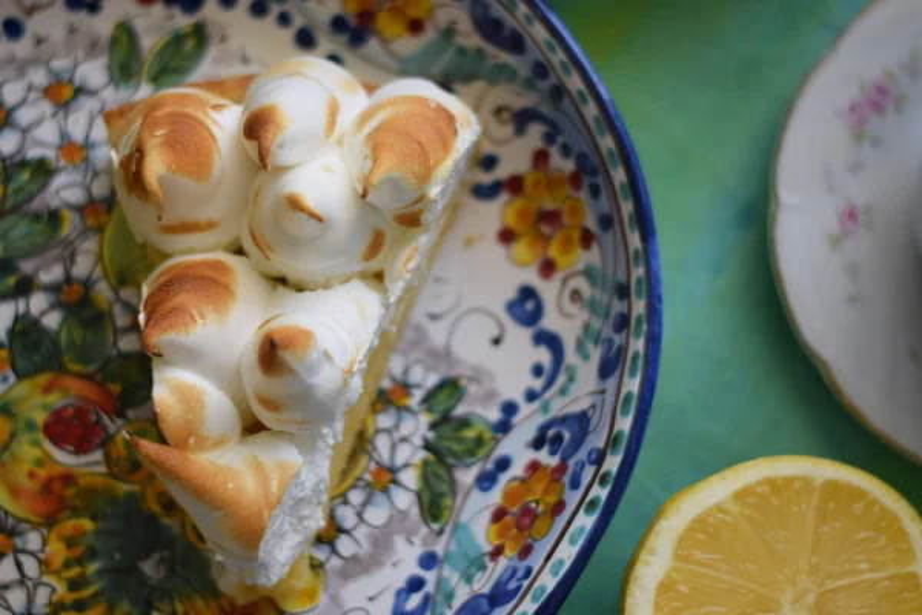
How long is the lemon meringue pie slice physically?
=> Approximately 105 mm
Estimate depth: the lemon meringue pie slice.
=> Approximately 291 mm
